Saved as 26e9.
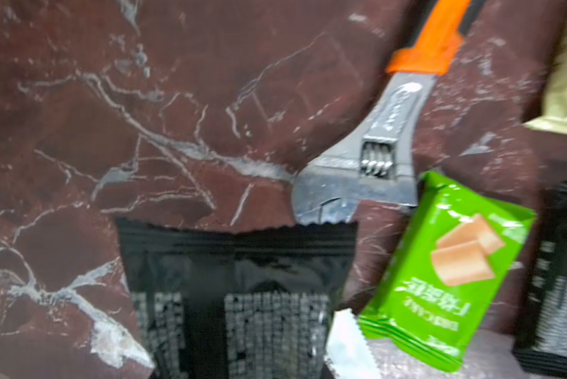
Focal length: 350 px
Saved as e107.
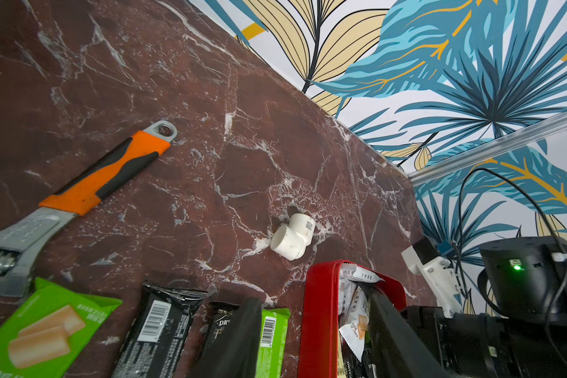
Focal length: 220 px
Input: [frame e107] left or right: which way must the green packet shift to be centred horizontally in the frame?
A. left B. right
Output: B. right
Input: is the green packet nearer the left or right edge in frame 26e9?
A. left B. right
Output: B. right
